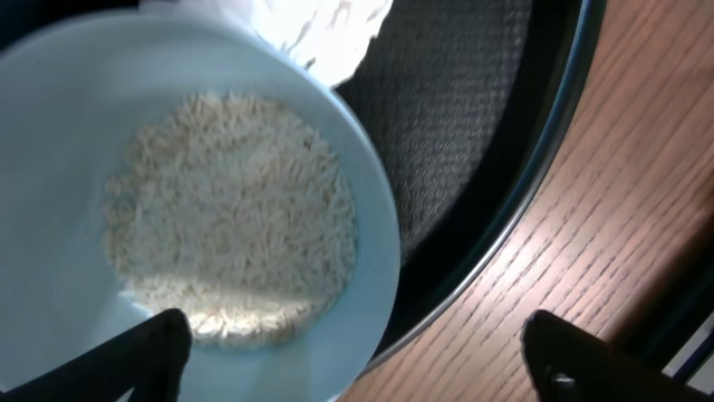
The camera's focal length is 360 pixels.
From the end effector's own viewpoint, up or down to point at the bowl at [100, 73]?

up

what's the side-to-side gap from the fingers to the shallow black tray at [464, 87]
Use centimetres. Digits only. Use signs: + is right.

4.0

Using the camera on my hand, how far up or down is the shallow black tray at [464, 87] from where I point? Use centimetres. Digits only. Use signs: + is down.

-5.1

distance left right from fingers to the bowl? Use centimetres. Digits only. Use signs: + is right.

-7.1

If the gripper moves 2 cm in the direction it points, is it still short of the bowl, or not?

Yes.

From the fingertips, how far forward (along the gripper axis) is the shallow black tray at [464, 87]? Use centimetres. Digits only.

6.9

